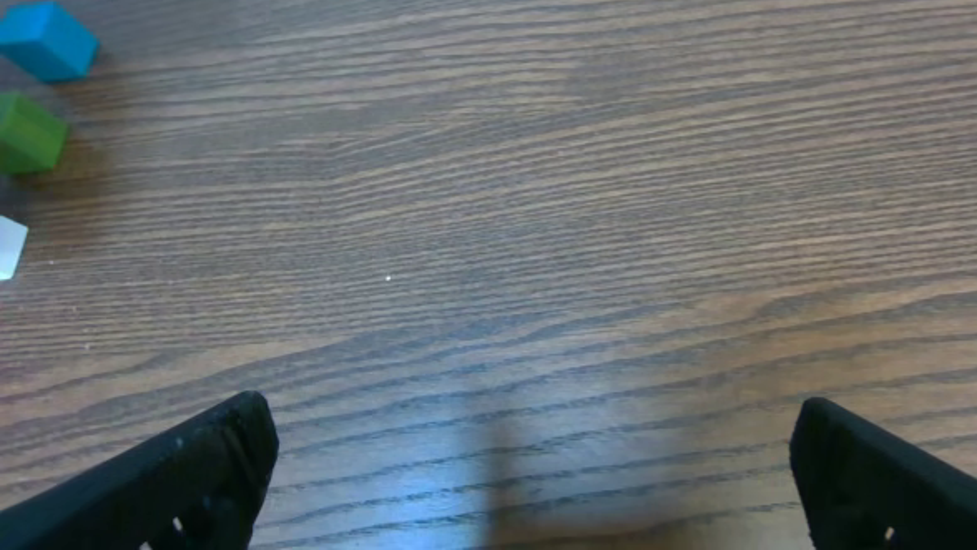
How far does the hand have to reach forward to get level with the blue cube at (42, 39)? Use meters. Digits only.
0.213
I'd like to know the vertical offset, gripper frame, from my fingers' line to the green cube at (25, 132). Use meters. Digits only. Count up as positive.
+0.006
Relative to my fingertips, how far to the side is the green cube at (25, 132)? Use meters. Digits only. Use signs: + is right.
-0.237
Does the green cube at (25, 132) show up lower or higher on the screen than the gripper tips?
higher
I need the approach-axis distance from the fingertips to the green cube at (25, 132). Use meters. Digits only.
0.170
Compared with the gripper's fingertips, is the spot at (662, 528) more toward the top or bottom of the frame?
bottom
